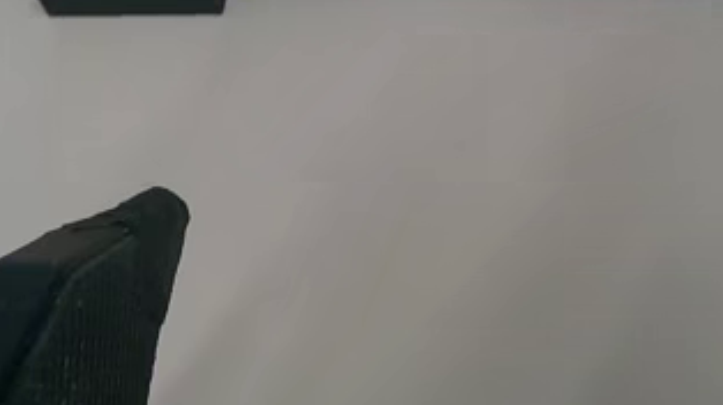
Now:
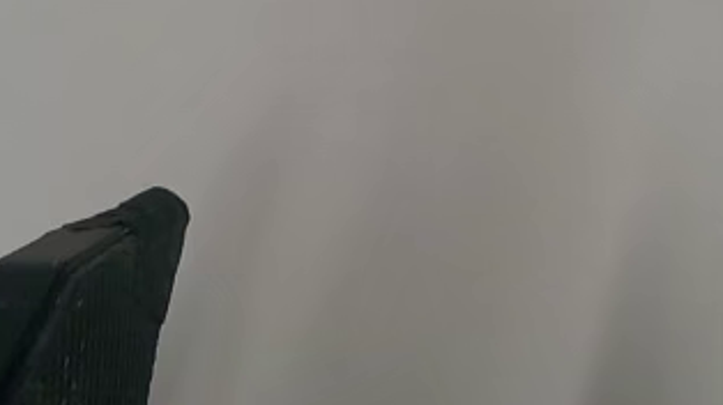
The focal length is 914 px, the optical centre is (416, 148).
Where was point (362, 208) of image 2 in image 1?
[599, 114]
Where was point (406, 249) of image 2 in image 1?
[633, 154]
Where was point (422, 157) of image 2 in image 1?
[658, 80]
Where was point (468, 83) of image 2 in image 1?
[709, 23]
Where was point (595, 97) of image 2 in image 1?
out of view
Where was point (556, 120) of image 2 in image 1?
out of view
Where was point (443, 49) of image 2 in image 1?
out of view
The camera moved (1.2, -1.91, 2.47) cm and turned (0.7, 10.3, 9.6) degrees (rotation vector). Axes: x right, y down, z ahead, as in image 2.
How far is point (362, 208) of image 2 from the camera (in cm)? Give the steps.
Same point in image 1: (599, 114)
Lens distortion: small
With the camera's turn undone = (599, 114) rotated by (-0.7, -10.3, -9.6) degrees = (426, 110)
Parallax in y = 110 − 208 = -98 px
Pixels from centre = 110 − 148 = -38 px
Depth = (focal length × move down − pixels from centre × move ahead) ÷ parallax = (914 × (-1.91) − (-38) × 2.47) ÷ (-98) = (-1745.74 − (-93.86)) ÷ (-98) = -1651.88 ÷ (-98) = 16.9 cm
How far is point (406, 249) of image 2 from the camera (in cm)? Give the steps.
Same point in image 1: (633, 154)
Lens distortion: small
With the camera's turn undone = (633, 154) rotated by (-0.7, -10.3, -9.6) degrees = (464, 143)
Parallax in y = 143 − 249 = -106 px
Pixels from centre = 143 − 148 = -5 px
Depth = (focal length × move down − pixels from centre × move ahead) ÷ parallax = (914 × (-1.91) − (-5) × 2.47) ÷ (-106) = (-1745.74 − (-12.35)) ÷ (-106) = -1733.39 ÷ (-106) = 16.4 cm
